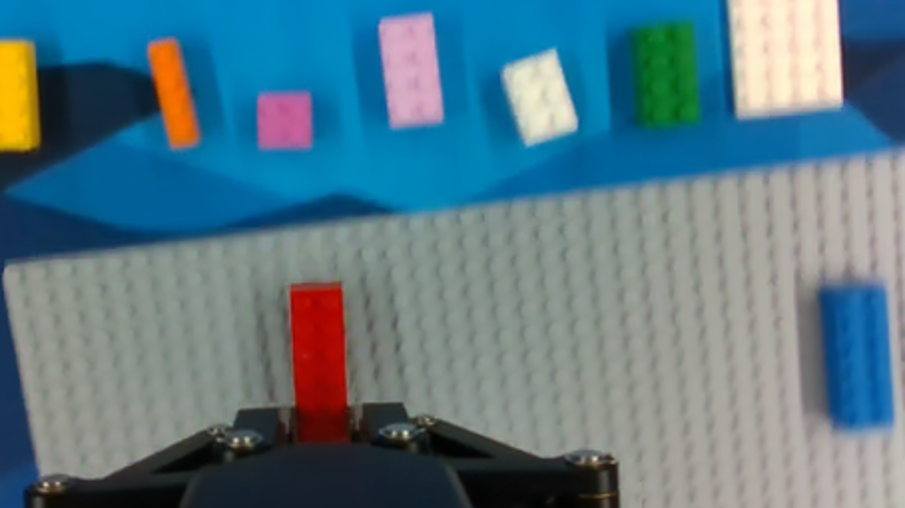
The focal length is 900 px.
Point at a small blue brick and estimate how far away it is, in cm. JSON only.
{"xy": [852, 307], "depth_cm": 27.8}
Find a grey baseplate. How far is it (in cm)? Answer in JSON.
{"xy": [583, 319], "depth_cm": 29.0}
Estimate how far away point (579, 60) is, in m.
0.28
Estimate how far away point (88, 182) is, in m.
0.28
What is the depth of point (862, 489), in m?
0.30
